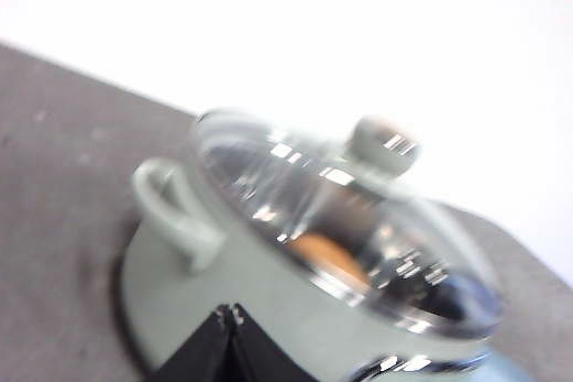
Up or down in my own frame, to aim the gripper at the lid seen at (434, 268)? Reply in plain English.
To aim directly at the lid seen at (434, 268), the end effector must shift, in its own frame, down.
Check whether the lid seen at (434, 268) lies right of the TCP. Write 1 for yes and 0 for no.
1
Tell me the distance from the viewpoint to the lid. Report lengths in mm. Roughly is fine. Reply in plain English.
The range from the camera to the lid is 397 mm.
